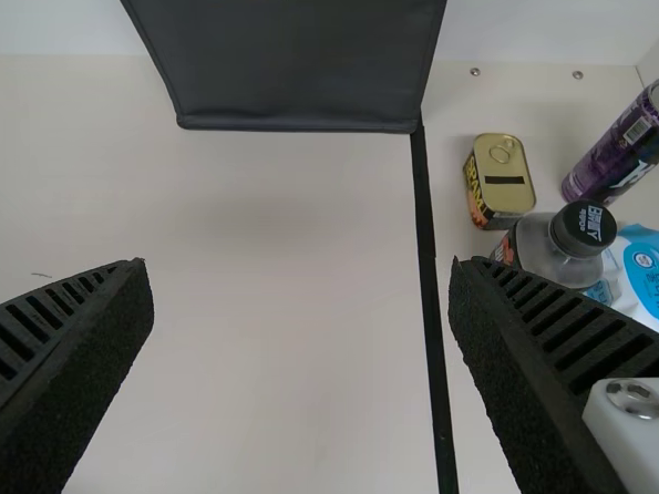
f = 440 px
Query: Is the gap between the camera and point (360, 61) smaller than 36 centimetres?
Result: No.
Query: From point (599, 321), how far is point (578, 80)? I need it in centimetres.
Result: 64.9 centimetres.
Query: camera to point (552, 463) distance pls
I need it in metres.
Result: 0.064 metres.
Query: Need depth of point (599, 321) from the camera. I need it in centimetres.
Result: 8.0 centimetres.
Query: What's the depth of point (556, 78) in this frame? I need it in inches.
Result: 23.7 inches.
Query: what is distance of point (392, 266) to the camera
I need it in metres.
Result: 0.474 metres.
